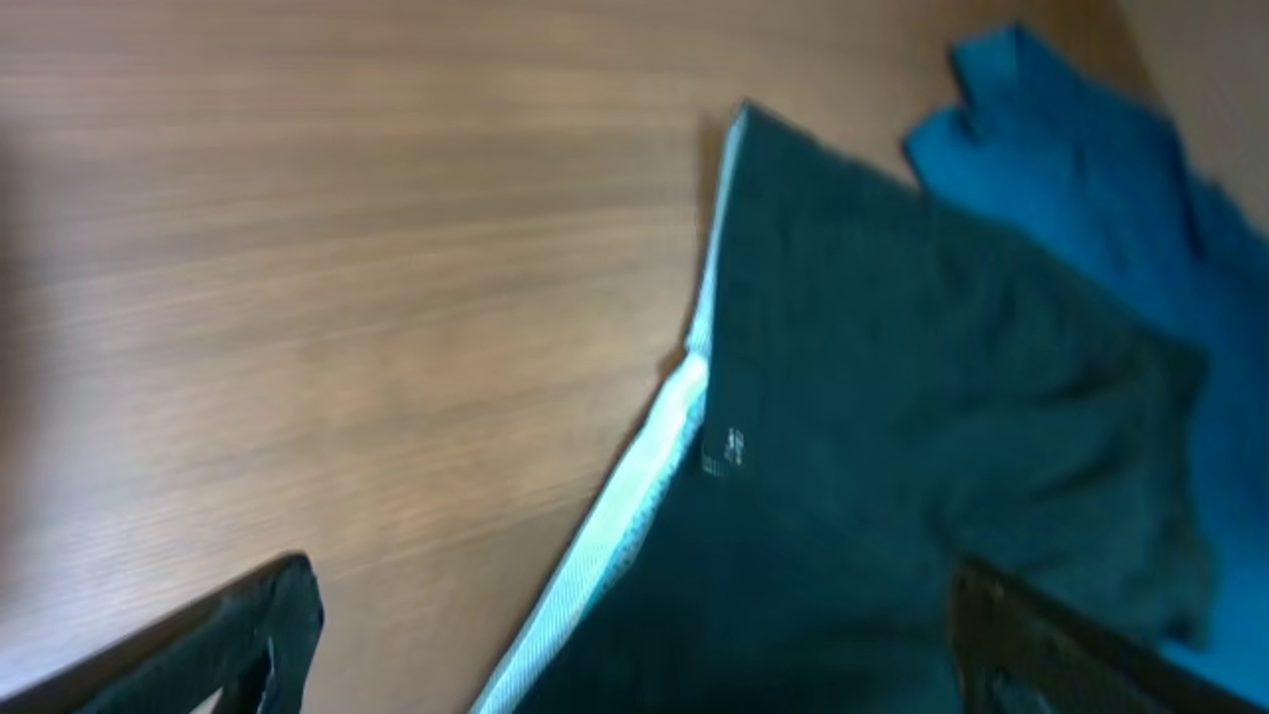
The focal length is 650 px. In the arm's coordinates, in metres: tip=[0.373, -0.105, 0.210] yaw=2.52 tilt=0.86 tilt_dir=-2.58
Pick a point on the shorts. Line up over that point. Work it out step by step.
Shorts: at (932, 399)
Going straight down, the gripper lands at: (432, 575)
Offset right in the picture ≈ 0.323 m
Offset up in the picture ≈ 0.119 m
Picture right, in the arm's axes = (cos(yaw), sin(yaw)) = (cos(2.52), sin(2.52)) = (-0.813, 0.582)
Picture up, in the arm's axes = (-sin(yaw), cos(yaw)) = (-0.582, -0.813)
Move = offset right · picture right + offset up · picture up = 0.323 · (-0.813, 0.582) + 0.119 · (-0.582, -0.813) = (-0.332, 0.091) m
Goal = tip + move = (0.373, -0.105) + (-0.332, 0.091) = (0.041, -0.014) m
Length of the move = √((-0.332)² + 0.091²) = 0.344 m
Already lined up (within 0.02 m)? 0.344 ≥ 0.02, so no
